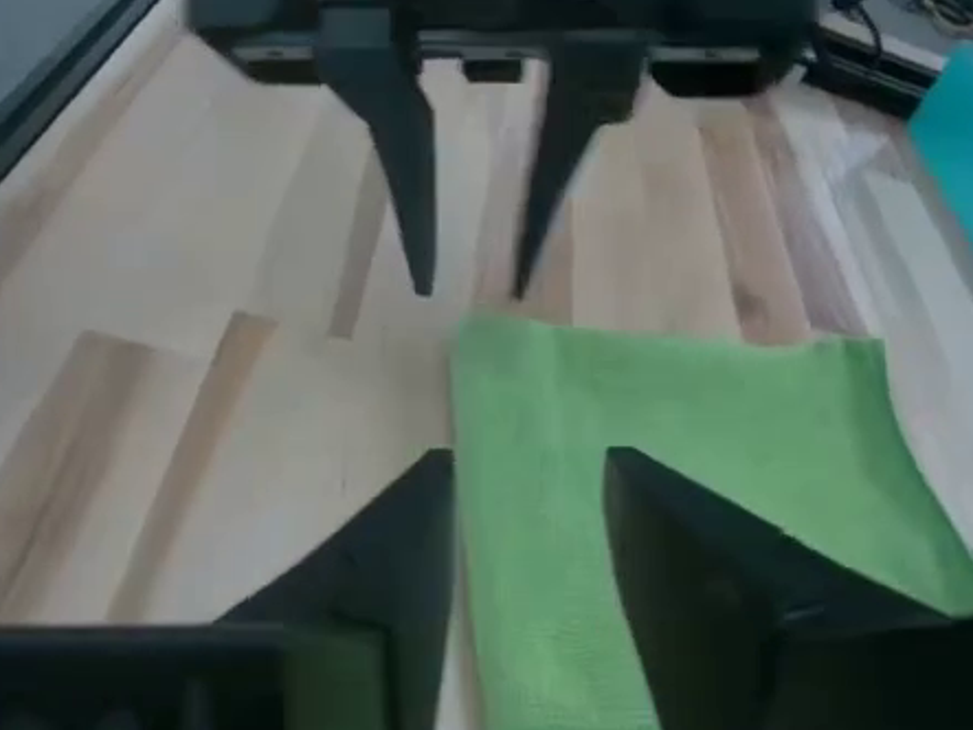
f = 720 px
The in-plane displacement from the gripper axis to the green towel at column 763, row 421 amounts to 12.3 cm to the right and 8.4 cm down.
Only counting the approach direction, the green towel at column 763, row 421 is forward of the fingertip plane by 18.8 cm.
